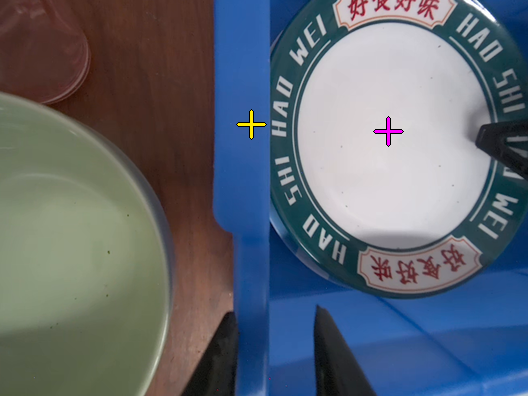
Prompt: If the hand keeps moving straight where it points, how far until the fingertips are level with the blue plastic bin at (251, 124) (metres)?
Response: Approx. 0.036 metres

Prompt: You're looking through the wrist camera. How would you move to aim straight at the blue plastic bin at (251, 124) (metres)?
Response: 0.010 metres left, then 0.054 metres up

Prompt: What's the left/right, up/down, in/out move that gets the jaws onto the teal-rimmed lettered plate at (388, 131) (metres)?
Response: 0.081 metres right, then 0.018 metres up, then 0.125 metres forward

